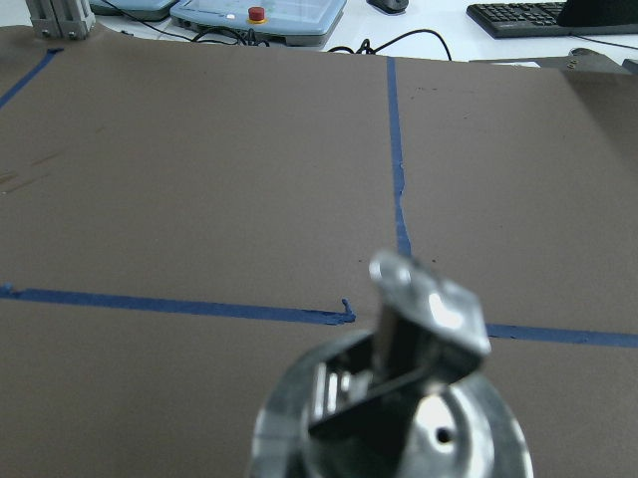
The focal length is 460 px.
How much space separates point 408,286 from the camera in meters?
0.163

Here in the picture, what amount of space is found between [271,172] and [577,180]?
0.277m

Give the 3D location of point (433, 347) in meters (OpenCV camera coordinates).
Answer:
(0.037, 0.036, 0.152)

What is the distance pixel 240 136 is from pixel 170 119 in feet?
0.252

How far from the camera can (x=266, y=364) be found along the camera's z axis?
275 mm

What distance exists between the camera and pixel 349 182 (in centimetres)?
40.1

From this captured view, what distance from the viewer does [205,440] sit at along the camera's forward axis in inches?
9.56

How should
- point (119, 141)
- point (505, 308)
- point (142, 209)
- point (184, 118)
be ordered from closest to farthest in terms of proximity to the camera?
point (505, 308) < point (142, 209) < point (119, 141) < point (184, 118)

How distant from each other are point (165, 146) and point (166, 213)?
0.093 m

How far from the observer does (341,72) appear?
0.547 metres

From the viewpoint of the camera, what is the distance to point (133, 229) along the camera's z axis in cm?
34.8

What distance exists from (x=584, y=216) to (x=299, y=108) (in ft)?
0.947

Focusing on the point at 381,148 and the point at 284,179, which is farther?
the point at 381,148

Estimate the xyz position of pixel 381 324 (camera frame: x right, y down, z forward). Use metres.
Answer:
(0.022, 0.031, 0.167)

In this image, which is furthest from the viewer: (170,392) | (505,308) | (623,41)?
(623,41)

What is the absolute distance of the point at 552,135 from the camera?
470mm

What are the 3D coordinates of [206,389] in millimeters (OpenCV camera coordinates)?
(-64, 87, 262)

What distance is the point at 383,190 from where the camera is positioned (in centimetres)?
39.5

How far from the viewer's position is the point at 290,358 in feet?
0.918

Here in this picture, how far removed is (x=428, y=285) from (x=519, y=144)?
34.8 centimetres

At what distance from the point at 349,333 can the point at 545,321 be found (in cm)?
13.3

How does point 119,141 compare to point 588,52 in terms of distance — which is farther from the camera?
point 588,52

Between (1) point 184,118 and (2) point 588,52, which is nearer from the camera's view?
(1) point 184,118
